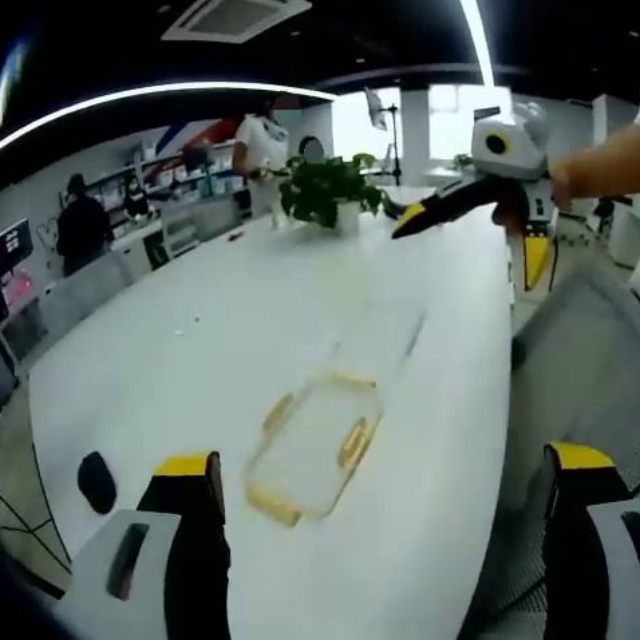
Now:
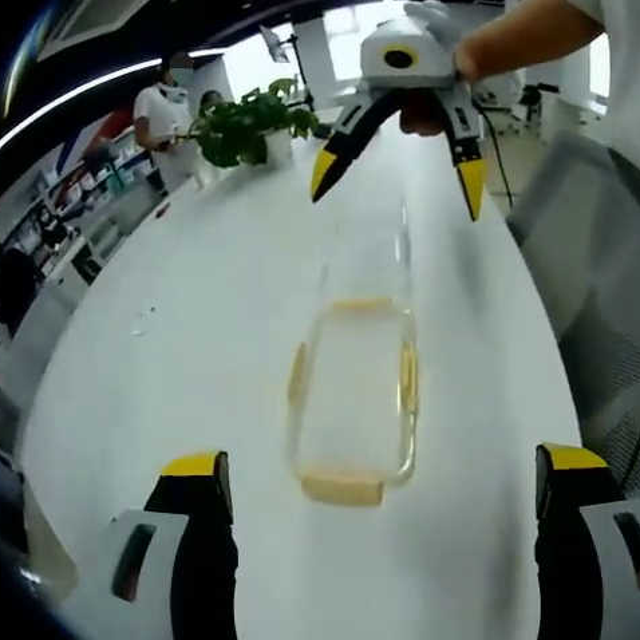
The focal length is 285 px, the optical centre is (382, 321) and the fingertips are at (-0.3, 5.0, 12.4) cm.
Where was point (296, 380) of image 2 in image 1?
[274, 418]
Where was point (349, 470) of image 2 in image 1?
[284, 495]
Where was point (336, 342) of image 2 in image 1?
[320, 402]
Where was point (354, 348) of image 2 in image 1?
[329, 411]
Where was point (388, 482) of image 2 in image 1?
[308, 514]
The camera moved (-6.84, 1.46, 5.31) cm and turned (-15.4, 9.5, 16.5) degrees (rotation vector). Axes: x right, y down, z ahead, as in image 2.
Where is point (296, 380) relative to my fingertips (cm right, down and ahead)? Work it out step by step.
In image 1: (274, 418)
Lens distortion: too large to triangulate
Estimated depth ≈ 24.3 cm
Right of the camera ≈ -7.7 cm
Down from the camera ≈ 5.3 cm
From the fingertips = (right, down, depth) − fingertips = (-7.7, 5.3, 24.3) − (-0.3, 5.0, 12.4) = (-7.4, 0.3, 11.9) cm
Would closing now pinch that exact spot? no
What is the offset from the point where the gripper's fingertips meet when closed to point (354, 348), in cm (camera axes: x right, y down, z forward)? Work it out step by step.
In image 1: (329, 411)
Lens distortion: small
Without the rotation = (329, 411) rotated by (15.4, -9.5, -16.5) degrees = (300, 352)
Shift in x = 300 − 354 = -54 px
Pixels from centre = 300 − 382 = -82 px
Depth = (focal length × move right − pixels from centre × move ahead) / shift = (285 × (-6.84) − (-82) × 5.31) / (-54) = (-1949.4 − (-435.42)) / (-54) = -1513.98 / (-54) = 28.0 cm
Right of the camera = (x − centre x) × depth / focal length = (354 − 382) × 28.0 / 285 = -2.8 cm
Down from the camera = (y − centre y) × depth / focal length = (348 − 321) × 28.0 / 285 = 2.7 cm
From the fingertips = (right, down, depth) − fingertips = (-2.8, 2.7, 28.0) − (-0.3, 5.0, 12.4) = (-2.5, -2.3, 15.6) cm
Would closing now pinch that exact spot? no
